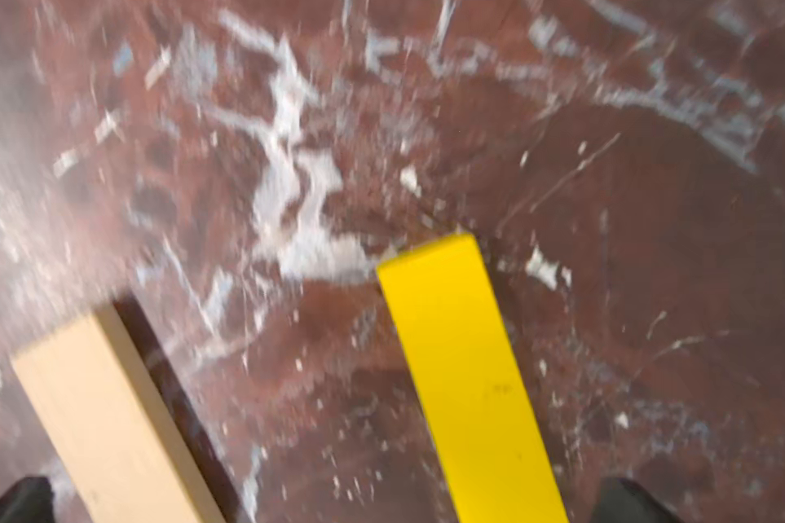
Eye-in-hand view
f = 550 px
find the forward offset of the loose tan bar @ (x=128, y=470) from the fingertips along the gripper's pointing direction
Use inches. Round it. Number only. 2
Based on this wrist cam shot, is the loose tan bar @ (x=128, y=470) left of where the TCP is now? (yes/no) yes
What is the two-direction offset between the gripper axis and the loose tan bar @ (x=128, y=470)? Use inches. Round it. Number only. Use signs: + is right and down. (-2, 2)
